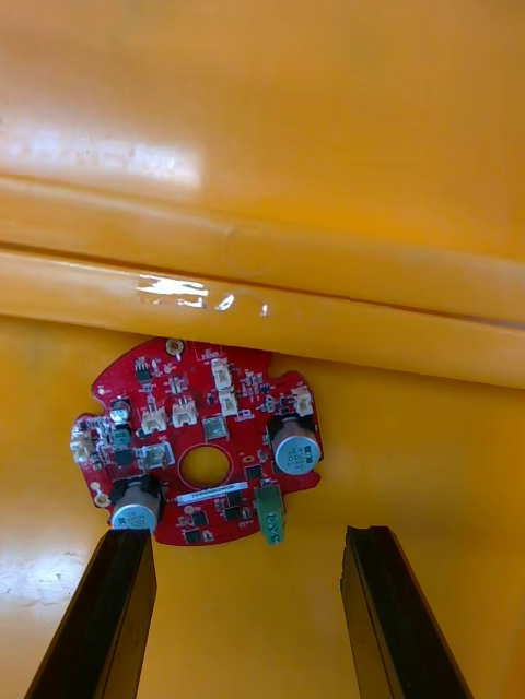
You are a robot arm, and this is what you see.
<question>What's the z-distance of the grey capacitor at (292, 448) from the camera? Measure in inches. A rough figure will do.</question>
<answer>6 in, roughly.</answer>
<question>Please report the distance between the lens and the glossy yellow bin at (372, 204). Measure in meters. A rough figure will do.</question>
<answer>I'd say 0.16 m.</answer>
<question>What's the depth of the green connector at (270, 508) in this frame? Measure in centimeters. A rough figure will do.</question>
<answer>Looks like 16 cm.</answer>
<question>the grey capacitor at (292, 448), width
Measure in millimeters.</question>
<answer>roughly 17 mm</answer>
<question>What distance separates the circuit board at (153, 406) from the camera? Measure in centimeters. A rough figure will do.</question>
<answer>16 cm from the camera.</answer>
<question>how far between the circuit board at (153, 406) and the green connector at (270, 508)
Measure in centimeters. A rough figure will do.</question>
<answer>About 6 cm apart.</answer>
